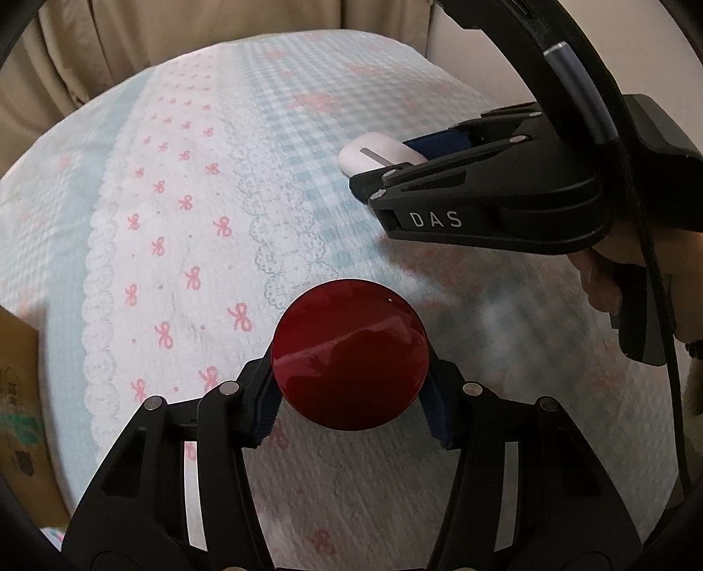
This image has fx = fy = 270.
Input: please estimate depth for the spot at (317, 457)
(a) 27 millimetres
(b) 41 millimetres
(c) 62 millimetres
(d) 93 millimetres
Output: d
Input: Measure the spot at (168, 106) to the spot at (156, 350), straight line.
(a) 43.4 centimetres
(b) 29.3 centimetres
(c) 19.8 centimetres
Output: b
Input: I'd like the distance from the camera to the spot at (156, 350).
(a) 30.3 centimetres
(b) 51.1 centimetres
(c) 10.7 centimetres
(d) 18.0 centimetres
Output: c
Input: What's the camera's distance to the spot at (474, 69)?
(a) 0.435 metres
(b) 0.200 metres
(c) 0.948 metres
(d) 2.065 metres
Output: a
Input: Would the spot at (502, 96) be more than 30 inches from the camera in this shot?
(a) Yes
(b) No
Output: b
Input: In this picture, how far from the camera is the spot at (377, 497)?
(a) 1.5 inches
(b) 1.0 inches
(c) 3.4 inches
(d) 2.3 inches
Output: c
